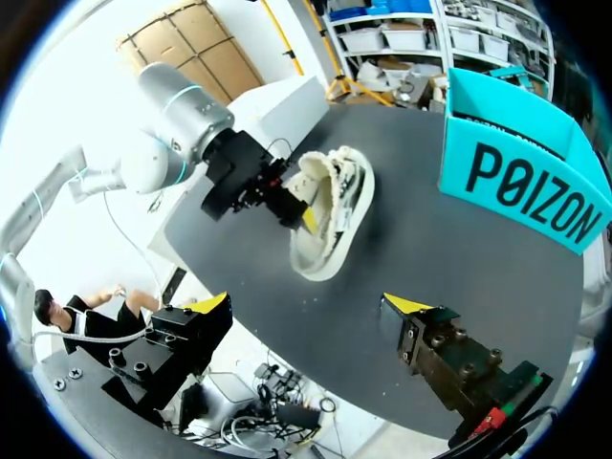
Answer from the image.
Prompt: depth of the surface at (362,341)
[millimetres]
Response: 238 mm or so.

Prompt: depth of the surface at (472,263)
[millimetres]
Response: 225 mm or so.

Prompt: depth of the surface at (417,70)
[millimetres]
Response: 1395 mm or so.

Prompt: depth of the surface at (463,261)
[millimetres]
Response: 234 mm or so.

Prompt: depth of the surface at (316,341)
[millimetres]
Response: 261 mm or so.

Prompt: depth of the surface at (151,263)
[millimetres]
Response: 1314 mm or so.

